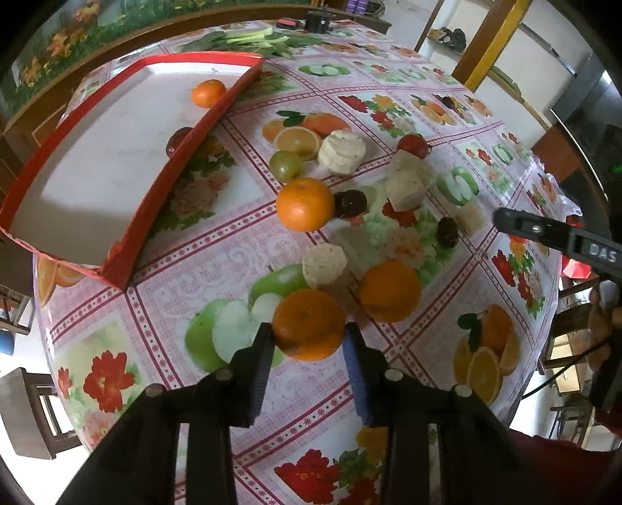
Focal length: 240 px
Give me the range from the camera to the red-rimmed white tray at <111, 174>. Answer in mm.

133 mm

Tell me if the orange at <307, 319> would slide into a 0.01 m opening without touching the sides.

no

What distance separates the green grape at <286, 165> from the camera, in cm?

15.2 cm

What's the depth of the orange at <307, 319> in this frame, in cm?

10.4 cm

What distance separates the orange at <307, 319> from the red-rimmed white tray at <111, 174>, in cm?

18.8 cm

